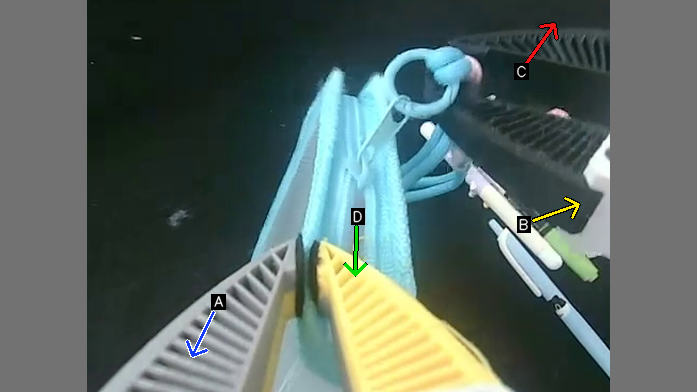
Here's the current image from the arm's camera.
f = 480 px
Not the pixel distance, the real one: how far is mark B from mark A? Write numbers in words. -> One hundred thirty millimetres.
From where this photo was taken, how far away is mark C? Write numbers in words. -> Four hundred sixty-two millimetres.
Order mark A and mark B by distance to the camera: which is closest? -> Mark A.
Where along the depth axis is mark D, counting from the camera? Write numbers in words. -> One hundred twenty millimetres.
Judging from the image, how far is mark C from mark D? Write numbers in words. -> Four hundred thirty-five millimetres.
